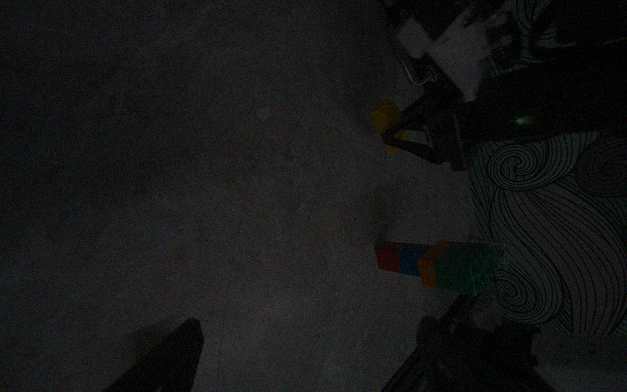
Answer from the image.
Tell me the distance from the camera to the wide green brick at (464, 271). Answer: About 9.3 inches
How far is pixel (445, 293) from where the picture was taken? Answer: About 18.5 inches
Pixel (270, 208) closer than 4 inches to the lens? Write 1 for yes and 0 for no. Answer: 0
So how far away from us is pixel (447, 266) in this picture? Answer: About 9.8 inches
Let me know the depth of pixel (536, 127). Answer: About 7.1 inches
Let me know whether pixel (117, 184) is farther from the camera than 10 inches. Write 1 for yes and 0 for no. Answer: 0
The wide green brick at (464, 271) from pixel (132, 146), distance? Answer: About 13.3 inches
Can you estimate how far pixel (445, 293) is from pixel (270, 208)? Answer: About 17.3 inches
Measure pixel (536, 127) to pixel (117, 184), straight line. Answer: About 13.5 inches
